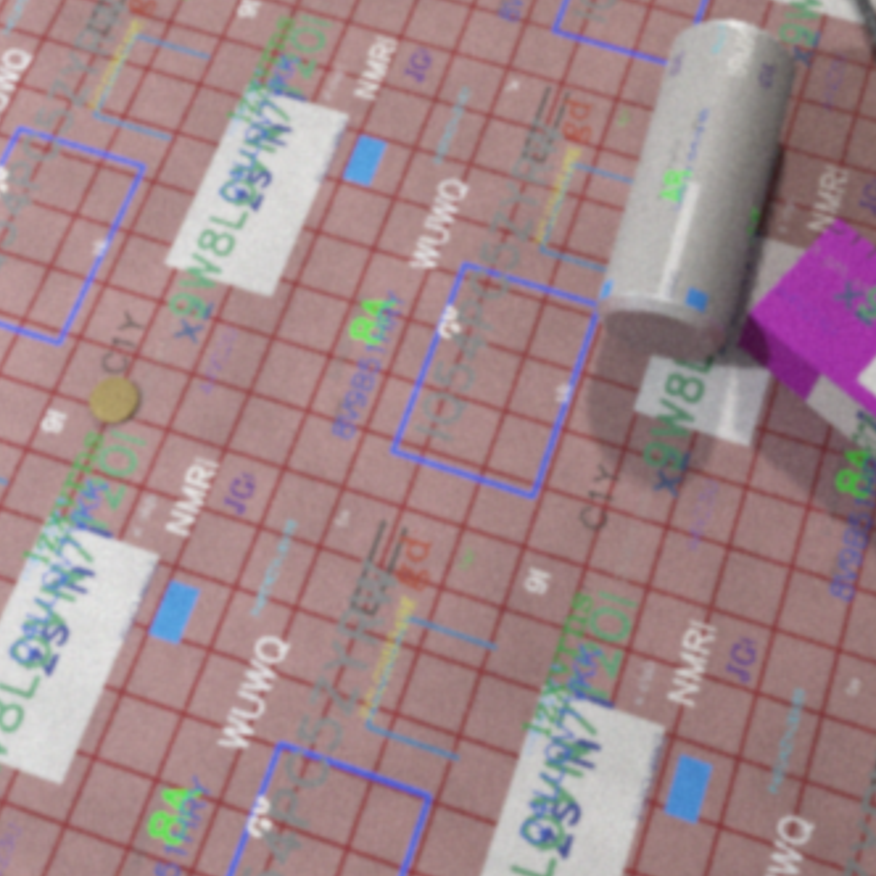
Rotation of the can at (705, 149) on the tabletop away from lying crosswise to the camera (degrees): 73
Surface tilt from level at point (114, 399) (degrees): 0
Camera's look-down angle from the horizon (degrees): 72
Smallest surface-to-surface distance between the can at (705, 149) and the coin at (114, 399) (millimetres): 190
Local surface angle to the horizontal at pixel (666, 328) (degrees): 89
